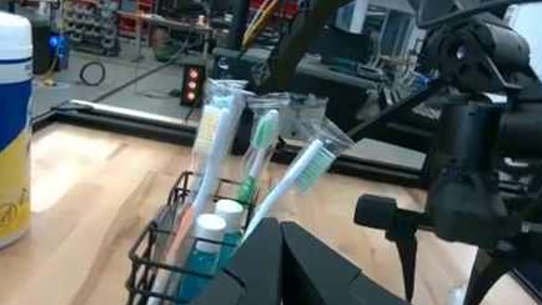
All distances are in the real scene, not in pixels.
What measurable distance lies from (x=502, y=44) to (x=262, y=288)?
37.5cm

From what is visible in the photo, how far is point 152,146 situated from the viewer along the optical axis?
27.80 inches

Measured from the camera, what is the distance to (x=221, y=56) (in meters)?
0.733

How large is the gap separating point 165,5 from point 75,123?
389.3cm

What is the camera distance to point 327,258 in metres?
0.081

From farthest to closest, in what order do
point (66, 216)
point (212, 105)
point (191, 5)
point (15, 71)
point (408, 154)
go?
point (191, 5) > point (408, 154) > point (66, 216) > point (15, 71) > point (212, 105)

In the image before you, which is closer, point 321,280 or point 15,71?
point 321,280

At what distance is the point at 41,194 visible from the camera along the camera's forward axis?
47.8 cm

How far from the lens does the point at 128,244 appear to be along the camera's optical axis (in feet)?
1.382

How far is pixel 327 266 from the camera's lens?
7.7 centimetres

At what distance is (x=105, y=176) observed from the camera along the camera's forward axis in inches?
22.05

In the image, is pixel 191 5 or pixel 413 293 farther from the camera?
pixel 191 5

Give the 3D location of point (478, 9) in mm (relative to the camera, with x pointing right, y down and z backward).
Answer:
(181, -125, -370)

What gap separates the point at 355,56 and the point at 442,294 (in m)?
0.956

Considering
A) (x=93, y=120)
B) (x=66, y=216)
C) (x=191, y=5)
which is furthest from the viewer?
(x=191, y=5)

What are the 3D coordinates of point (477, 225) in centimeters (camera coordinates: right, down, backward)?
(16.1, 5.8, -32.6)

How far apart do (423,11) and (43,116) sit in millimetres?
629

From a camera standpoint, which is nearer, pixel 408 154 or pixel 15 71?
pixel 15 71

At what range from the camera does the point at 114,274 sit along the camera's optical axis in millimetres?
372

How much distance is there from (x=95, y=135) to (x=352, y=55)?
865 millimetres

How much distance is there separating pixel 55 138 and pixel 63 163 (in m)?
0.111

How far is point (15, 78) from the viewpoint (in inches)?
12.98

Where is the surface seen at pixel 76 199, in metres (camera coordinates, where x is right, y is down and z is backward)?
(-0.242, 0.058, -0.483)
